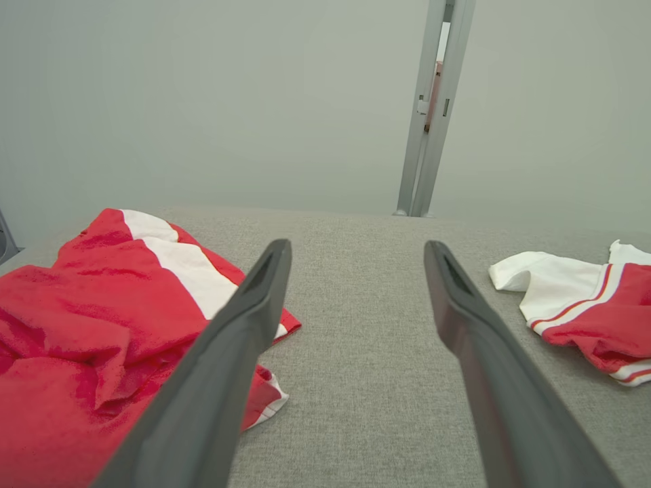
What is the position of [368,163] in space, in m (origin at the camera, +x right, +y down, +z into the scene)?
(0.098, -0.182, 0.737)

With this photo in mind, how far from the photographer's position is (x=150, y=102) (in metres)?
0.689

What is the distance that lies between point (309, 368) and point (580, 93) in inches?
30.57

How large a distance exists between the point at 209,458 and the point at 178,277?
0.835 ft

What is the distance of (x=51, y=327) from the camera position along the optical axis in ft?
0.690

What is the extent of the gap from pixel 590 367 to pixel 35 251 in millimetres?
564

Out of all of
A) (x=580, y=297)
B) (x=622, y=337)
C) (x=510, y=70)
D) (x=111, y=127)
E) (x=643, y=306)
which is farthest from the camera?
(x=111, y=127)

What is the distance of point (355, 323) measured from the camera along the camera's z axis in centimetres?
27.8

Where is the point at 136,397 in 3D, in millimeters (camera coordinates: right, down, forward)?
(-106, 86, 192)

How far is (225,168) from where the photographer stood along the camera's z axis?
75.7cm

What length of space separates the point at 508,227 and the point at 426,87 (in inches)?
14.01

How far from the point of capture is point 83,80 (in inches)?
26.45

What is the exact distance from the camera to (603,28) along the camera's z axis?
1.867ft

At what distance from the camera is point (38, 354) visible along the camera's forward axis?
0.690ft

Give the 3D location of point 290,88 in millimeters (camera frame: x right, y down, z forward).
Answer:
(-70, -316, 665)

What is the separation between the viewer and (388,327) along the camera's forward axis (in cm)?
27.4

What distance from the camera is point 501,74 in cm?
62.4

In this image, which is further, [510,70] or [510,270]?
[510,70]

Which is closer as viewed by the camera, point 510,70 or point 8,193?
point 510,70

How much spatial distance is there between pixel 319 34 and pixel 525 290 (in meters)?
0.574

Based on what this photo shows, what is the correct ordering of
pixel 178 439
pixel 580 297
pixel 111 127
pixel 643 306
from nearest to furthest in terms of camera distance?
pixel 178 439 → pixel 643 306 → pixel 580 297 → pixel 111 127

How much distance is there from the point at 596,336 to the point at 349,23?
629 mm
